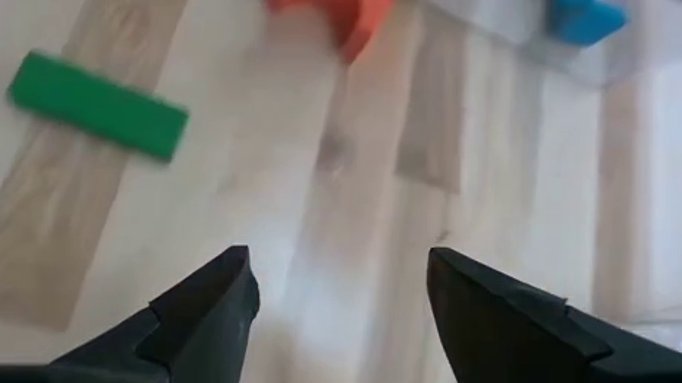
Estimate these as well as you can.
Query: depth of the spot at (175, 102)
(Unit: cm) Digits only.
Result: 22.5
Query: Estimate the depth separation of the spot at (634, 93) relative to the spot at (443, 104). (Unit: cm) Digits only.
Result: 5.4
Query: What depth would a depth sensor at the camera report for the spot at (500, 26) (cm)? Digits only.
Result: 30.5
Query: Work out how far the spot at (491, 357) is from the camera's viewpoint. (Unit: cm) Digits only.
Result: 8.3
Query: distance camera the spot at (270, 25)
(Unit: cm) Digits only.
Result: 25.2
